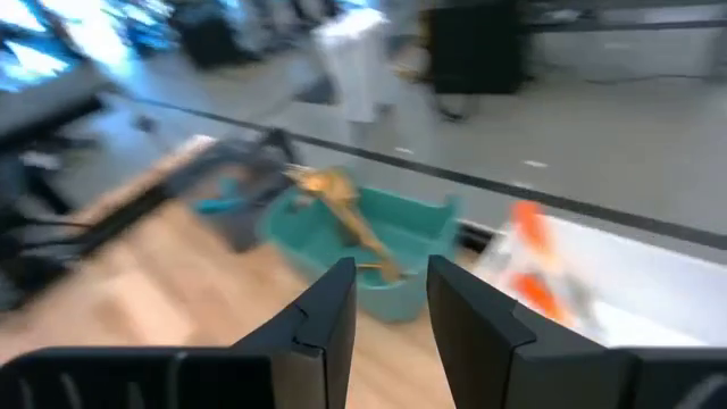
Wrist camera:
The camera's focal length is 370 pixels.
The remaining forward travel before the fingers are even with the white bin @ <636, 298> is 16.2 cm.
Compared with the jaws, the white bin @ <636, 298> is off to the right.
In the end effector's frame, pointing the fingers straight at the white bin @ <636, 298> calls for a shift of 21.9 cm right and 12.3 cm down.
